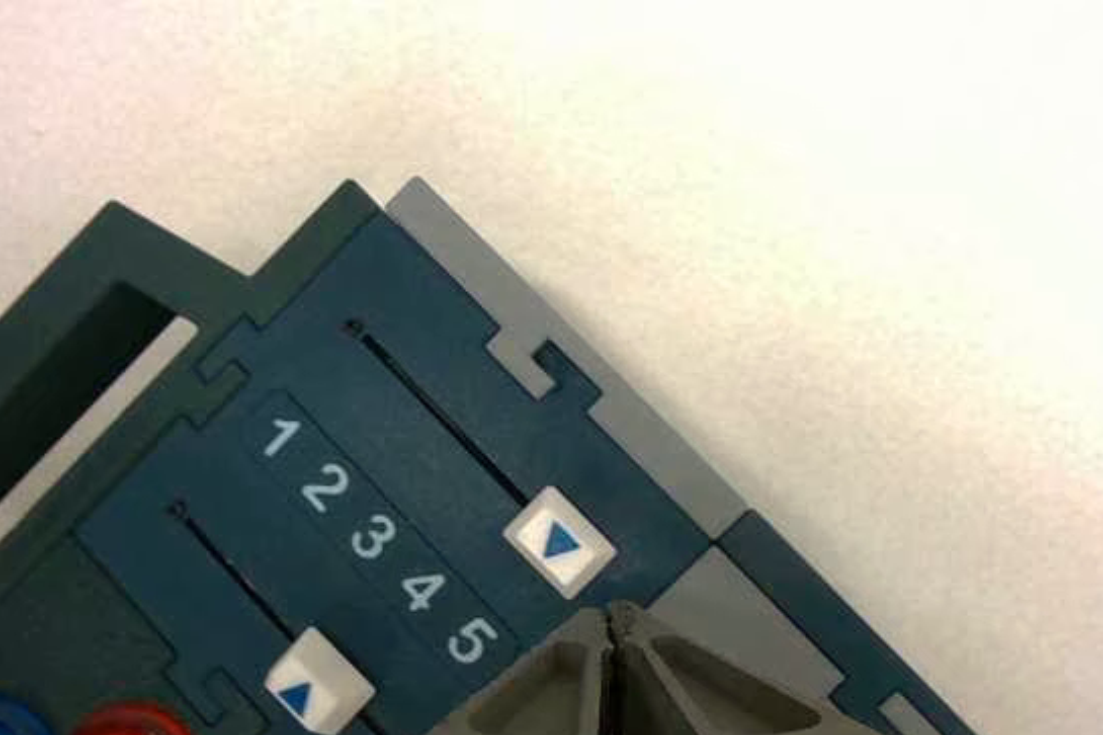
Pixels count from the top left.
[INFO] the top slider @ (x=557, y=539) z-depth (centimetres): 16.9
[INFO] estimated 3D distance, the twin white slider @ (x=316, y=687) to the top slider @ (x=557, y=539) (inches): 2.2
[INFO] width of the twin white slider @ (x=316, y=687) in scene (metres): 0.019
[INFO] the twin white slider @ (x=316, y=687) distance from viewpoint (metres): 0.167
